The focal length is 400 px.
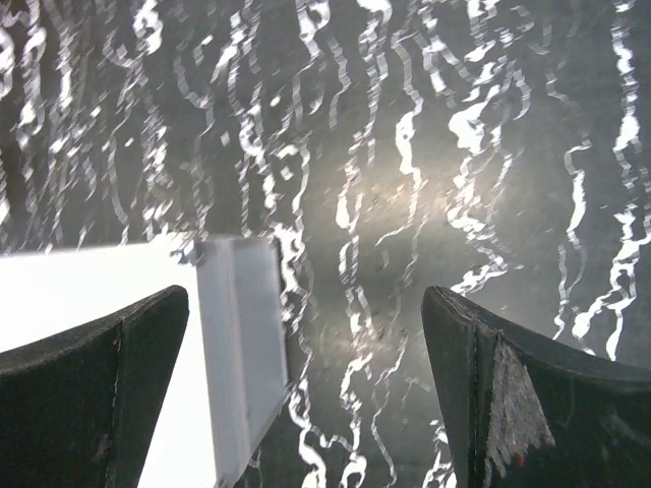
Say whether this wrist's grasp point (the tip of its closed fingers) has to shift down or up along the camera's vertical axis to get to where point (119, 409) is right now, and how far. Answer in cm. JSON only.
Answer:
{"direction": "down", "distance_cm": 2.2}

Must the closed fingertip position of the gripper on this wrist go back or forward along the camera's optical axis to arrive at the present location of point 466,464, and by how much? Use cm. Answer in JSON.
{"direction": "back", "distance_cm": 4.3}

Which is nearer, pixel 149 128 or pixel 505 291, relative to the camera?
pixel 505 291

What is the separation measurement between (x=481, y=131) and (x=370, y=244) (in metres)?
0.136

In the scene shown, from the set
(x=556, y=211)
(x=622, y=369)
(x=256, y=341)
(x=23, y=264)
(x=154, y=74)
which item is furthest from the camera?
(x=154, y=74)

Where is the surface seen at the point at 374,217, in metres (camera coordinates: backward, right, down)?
(-0.362, 0.044, -0.028)

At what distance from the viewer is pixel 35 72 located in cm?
41.2

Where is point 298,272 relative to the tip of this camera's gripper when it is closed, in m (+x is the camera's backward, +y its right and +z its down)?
(-0.227, -0.018, 0.007)

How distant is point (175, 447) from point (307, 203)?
22.3 centimetres

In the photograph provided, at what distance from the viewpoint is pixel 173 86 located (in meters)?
0.387

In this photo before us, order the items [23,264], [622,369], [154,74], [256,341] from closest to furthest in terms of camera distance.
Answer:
[622,369] → [23,264] → [256,341] → [154,74]

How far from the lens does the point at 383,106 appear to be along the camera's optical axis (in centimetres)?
35.4

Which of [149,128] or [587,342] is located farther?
[149,128]

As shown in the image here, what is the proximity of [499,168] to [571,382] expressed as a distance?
1.023 ft

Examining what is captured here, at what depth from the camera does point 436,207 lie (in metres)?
0.352

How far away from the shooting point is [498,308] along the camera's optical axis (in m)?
0.348

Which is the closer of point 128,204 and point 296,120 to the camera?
point 296,120

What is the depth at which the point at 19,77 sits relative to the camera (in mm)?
415

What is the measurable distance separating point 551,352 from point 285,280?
1.015 ft

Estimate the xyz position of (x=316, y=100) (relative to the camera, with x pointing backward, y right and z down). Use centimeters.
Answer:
(-36.4, -0.9, -13.5)

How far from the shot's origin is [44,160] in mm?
416

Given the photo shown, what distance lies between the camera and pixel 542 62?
0.330 m

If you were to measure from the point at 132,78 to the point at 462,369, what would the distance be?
1.369ft

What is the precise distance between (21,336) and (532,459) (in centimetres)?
28.3

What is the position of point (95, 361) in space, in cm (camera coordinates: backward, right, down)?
(-8.5, -4.9, 2.4)

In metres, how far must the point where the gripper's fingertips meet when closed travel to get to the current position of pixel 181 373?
0.120

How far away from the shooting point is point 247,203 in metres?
0.381
